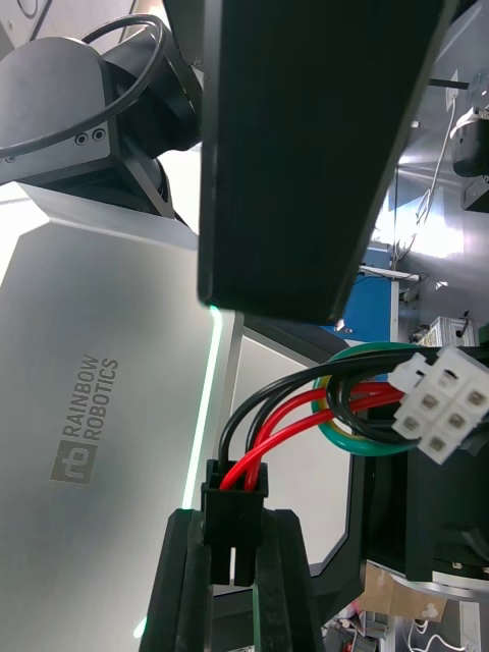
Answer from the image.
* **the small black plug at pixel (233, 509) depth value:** 8.8 cm
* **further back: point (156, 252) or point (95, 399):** Point (156, 252)
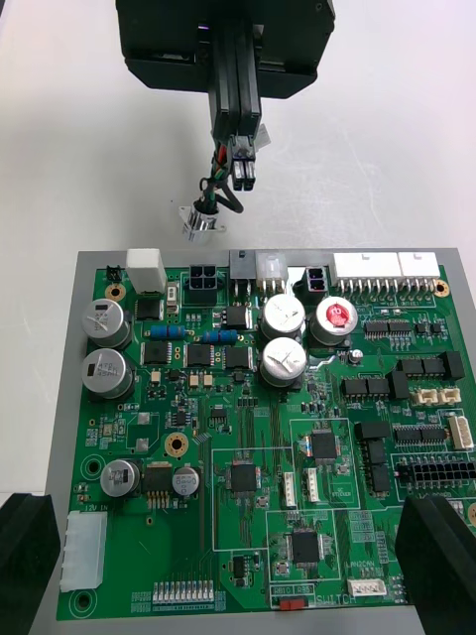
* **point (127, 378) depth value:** 15.7 cm
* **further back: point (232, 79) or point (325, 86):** Point (325, 86)
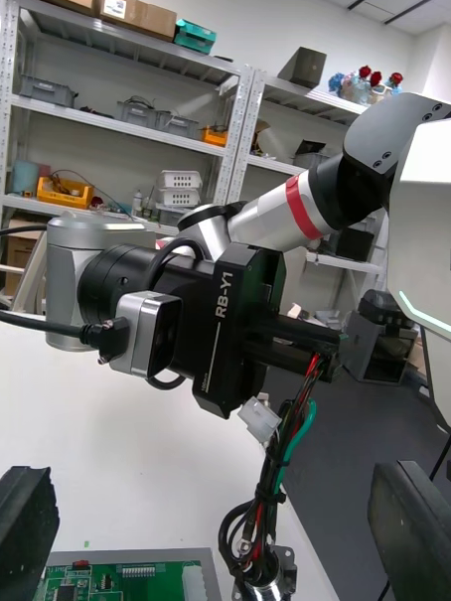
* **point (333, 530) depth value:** 171.5 cm
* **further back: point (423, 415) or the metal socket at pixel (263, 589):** Point (423, 415)
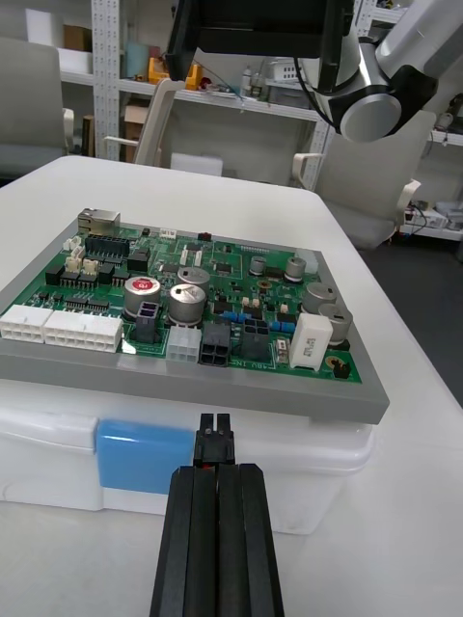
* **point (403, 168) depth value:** 174.6 cm
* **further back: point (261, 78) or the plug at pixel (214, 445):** Point (261, 78)
